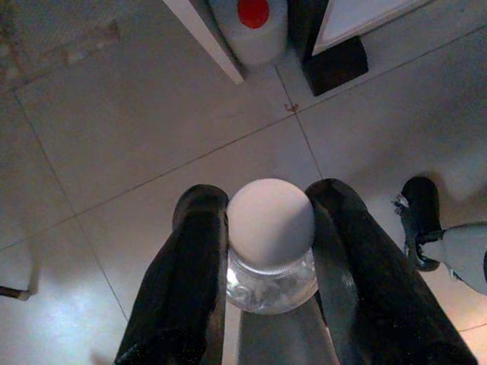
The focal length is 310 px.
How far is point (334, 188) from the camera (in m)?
0.09
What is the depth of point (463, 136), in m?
0.60
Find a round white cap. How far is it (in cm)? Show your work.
Pixel: (271, 217)
Edges: (267, 178), (275, 268)
Apparent size = √((275 − 267)² + (268 − 178)²) = 90 px
Real size ≈ 2.6 cm
Depth = focal length × real size / apparent size = 310 × 2.6 / 90 = 9.0 cm
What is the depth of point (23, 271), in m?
0.76
